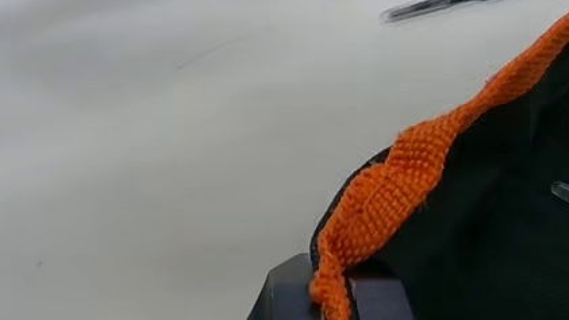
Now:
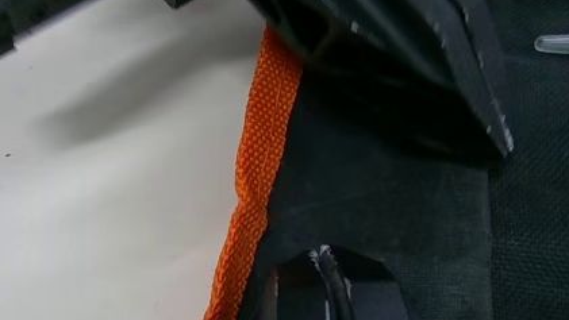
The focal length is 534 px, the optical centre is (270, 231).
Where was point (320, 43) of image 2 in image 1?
moved
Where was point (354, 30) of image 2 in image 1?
moved
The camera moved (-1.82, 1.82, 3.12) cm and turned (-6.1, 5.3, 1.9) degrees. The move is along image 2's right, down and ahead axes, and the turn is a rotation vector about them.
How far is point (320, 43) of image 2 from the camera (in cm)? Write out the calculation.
Match in image 1: it moved, so can't triangulate
Estimated depth: about 10.1 cm
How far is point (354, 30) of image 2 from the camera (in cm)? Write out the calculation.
Match in image 1: it moved, so can't triangulate
Estimated depth: about 9.0 cm
